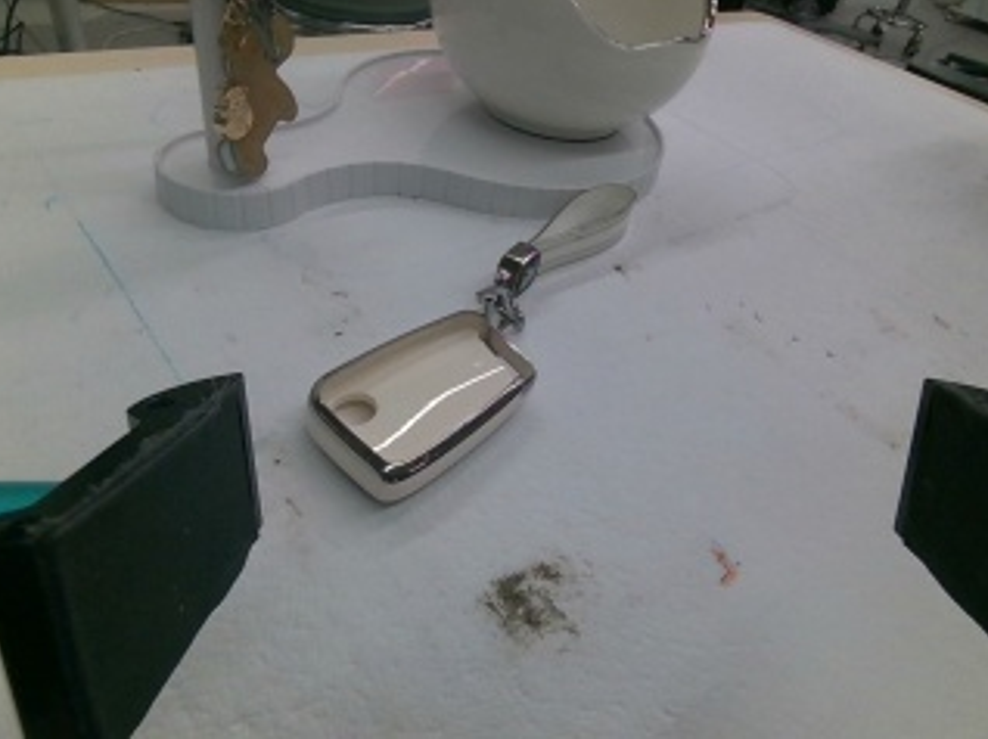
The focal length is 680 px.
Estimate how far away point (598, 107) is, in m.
0.305
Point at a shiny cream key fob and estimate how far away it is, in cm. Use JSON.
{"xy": [405, 405], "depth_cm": 19.1}
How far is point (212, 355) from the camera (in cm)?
20.8
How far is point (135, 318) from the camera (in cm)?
21.5
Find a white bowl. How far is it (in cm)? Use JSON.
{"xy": [570, 63], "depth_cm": 28.7}
